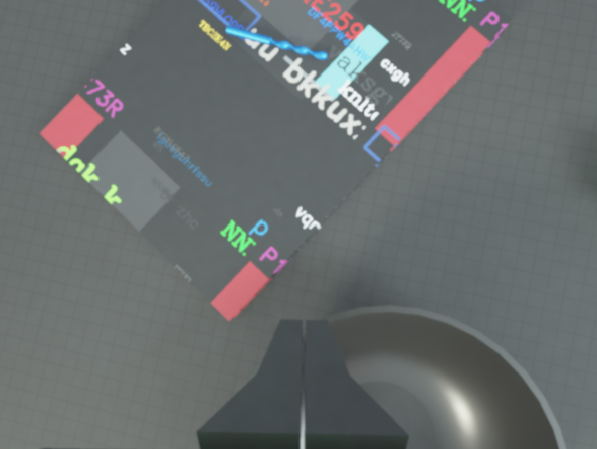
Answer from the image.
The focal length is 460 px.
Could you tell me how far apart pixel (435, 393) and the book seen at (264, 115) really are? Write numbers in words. nineteen centimetres
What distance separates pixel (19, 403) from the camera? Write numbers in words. twenty-nine centimetres
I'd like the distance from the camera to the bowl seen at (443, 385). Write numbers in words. twenty-seven centimetres
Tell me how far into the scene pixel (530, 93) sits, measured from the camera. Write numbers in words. twenty-eight centimetres
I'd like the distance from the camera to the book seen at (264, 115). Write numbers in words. twenty-eight centimetres
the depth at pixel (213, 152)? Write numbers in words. twenty-eight centimetres
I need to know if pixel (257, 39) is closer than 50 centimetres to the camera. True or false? true
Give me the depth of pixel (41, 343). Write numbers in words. twenty-nine centimetres
